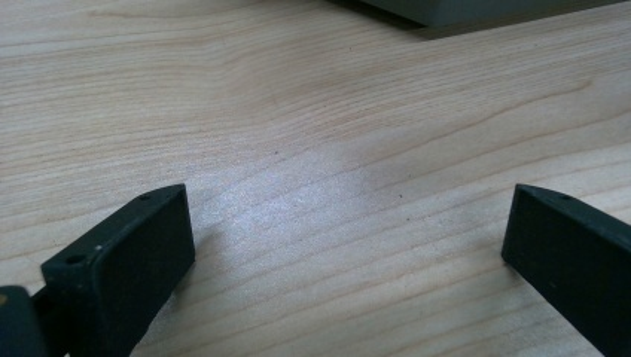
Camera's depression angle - 64 deg
